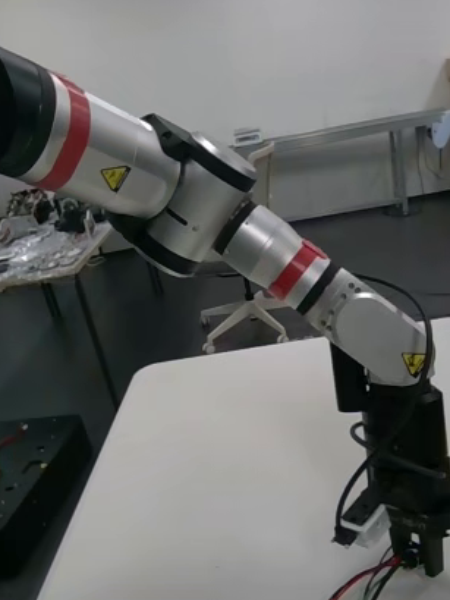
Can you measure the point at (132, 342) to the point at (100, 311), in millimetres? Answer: ~744 mm
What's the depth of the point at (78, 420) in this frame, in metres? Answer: ~2.273 m
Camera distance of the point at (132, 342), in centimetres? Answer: ~338.7 cm
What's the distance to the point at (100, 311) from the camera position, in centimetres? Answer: ~403.9 cm
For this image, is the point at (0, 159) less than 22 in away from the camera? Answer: yes
